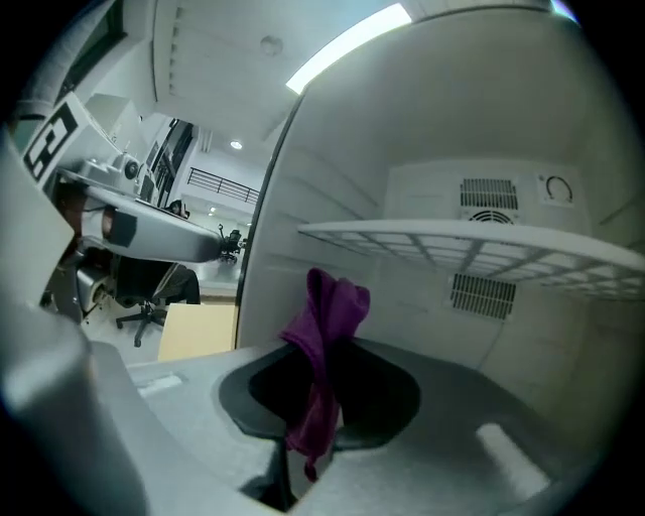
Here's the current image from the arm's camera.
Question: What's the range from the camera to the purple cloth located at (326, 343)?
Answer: Maybe 94 millimeters.

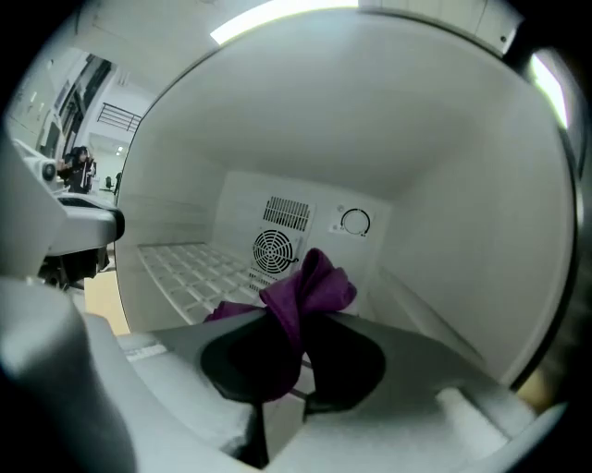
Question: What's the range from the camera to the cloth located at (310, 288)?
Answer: Maybe 98 millimeters.

